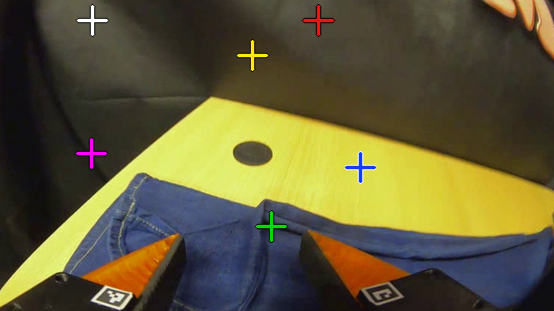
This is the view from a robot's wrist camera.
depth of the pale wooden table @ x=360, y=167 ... 30.0 centimetres
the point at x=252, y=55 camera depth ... 31.3 centimetres
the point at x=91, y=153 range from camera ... 46.5 centimetres
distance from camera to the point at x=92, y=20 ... 26.6 centimetres
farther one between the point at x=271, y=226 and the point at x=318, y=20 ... the point at x=318, y=20
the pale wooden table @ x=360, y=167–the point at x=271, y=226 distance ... 15.7 centimetres
